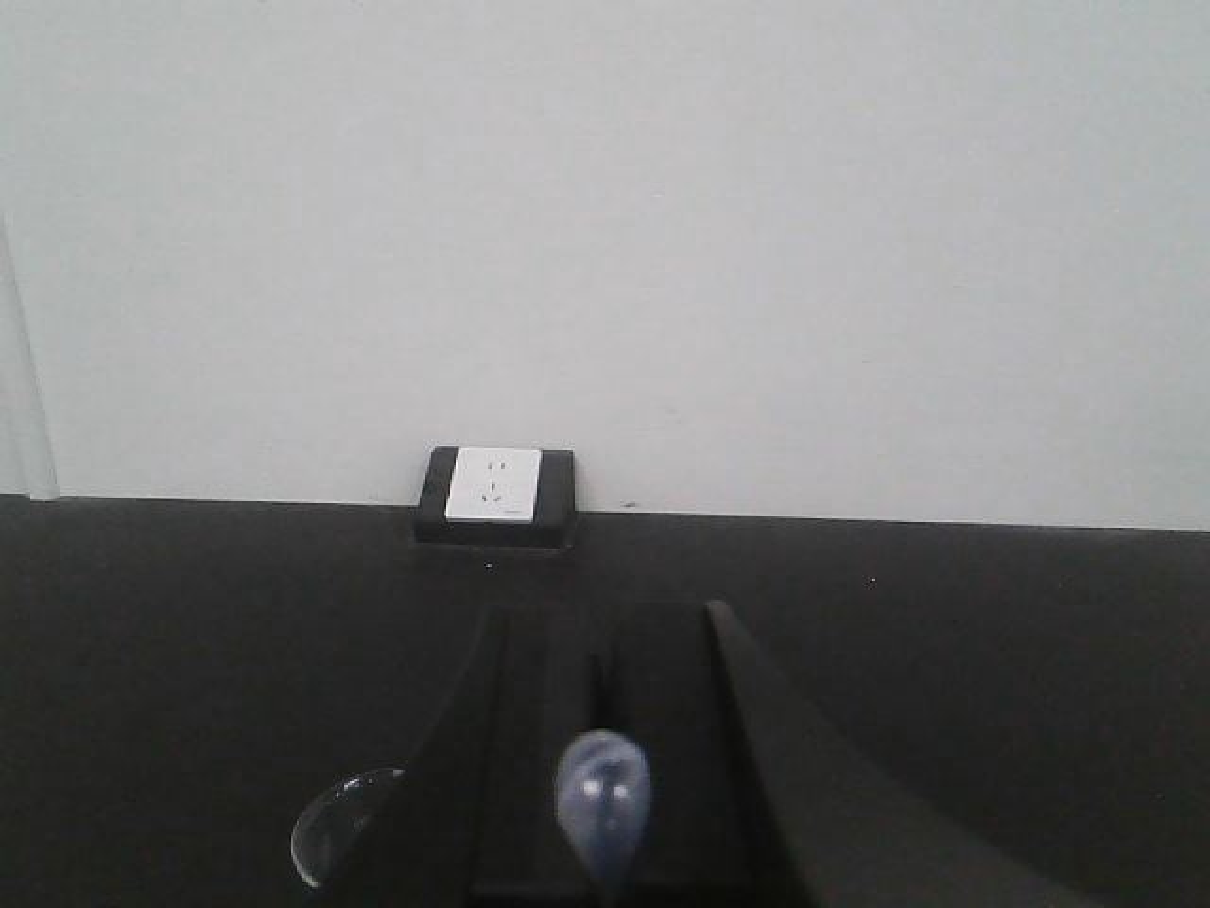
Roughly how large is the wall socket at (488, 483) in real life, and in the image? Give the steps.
Real span ≈ 8.4 cm
Endpoints: (450, 482), (536, 486)
Span in pixels = √((536 - 450)² + (486 - 482)²) = 86 px
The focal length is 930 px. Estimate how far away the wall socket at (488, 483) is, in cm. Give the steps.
Distance = focal length × real span / span in pixels = 930 × 8.4 / 86 = 90.8 cm
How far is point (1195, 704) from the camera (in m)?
0.639
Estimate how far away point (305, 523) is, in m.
0.923
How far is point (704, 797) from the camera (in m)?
0.084
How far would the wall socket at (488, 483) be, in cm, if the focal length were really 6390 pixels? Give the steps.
Distance = focal length × real span / span in pixels = 6390 × 8.4 / 86 = 624.1 cm
